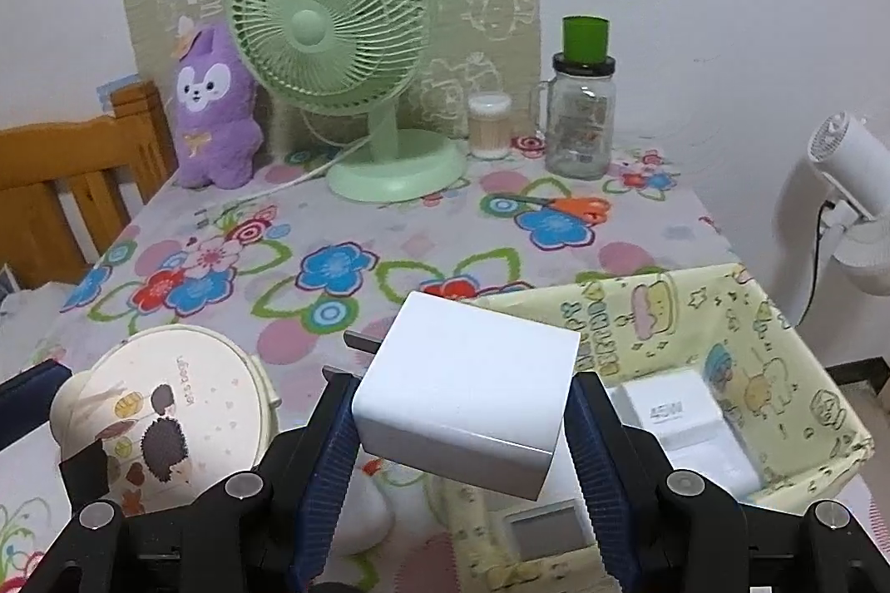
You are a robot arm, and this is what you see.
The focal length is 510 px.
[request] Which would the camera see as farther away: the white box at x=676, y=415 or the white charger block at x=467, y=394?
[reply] Probably the white box.
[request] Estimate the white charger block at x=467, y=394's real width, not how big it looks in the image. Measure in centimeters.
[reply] 4.4cm or so.
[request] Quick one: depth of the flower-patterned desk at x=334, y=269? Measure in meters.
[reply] 0.470m, roughly.
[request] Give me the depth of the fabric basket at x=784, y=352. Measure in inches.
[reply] 9.5in, roughly.
